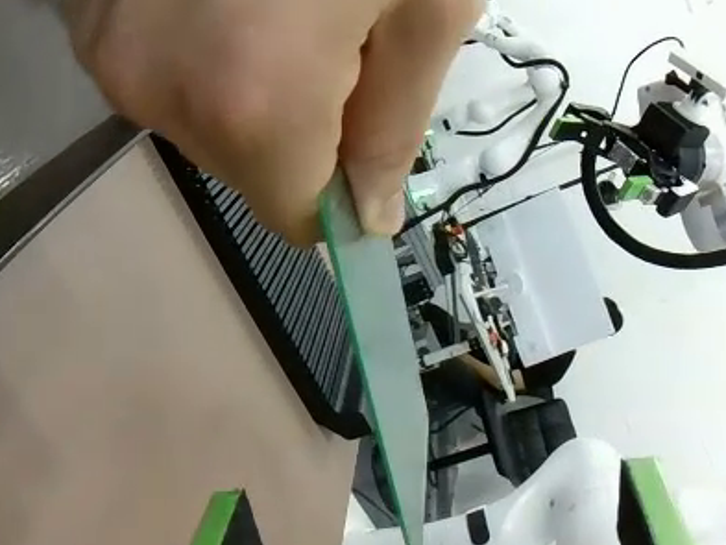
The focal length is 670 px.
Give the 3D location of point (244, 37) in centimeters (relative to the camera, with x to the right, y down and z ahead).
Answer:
(-2.4, -4.7, 12.9)

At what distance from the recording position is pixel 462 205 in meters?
2.75

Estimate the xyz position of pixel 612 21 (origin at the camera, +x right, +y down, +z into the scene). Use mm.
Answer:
(1504, -1538, 3695)

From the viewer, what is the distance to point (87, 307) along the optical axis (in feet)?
1.26

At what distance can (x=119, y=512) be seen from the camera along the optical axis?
1.124ft

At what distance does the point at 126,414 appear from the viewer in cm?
38.4

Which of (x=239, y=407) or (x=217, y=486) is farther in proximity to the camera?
(x=239, y=407)

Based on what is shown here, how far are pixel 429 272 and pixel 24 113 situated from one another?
2142 mm

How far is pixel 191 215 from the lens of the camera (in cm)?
54.8

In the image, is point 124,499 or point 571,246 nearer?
point 124,499

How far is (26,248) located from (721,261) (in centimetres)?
66.9

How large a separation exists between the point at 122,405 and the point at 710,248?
0.66 m

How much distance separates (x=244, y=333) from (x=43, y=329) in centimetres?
24.0

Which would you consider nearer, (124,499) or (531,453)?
(124,499)

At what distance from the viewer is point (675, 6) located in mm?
3580

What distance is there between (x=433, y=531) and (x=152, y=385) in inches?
21.04

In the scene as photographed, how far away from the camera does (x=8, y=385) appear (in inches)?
11.84

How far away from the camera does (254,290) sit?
0.58m

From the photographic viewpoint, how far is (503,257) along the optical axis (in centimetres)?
261.0

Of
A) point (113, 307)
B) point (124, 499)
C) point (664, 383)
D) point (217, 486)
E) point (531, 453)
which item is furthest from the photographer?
point (664, 383)

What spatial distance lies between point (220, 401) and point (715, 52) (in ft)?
13.75

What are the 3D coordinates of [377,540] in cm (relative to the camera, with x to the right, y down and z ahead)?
(1.9, 35.8, 84.9)

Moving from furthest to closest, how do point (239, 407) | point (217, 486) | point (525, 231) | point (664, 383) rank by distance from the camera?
point (664, 383) → point (525, 231) → point (239, 407) → point (217, 486)
